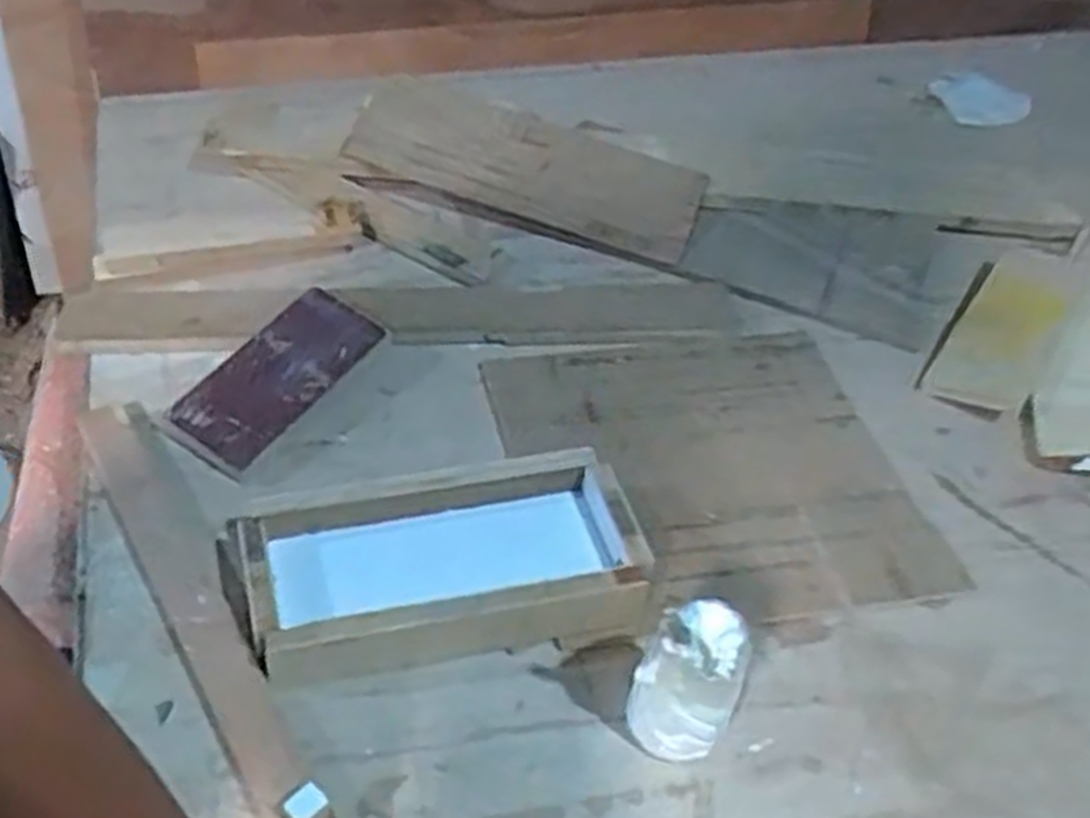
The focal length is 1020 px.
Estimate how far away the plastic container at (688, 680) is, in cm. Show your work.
Edges: (724, 602), (654, 757)
True size ≈ 10.9 cm
Apparent size = √((724 − 654)² + (757 − 602)²) = 170 px
Depth = focal length × true size ÷ apparent size = 1020 × 10.9 ÷ 170 = 65.4 cm
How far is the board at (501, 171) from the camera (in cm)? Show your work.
Edges: (354, 120), (695, 222)
True size ≈ 38.3 cm
Apparent size = √((695 − 354)² + (222 − 120)²) = 356 px
Depth = focal length × true size ÷ apparent size = 1020 × 38.3 ÷ 356 = 109.7 cm
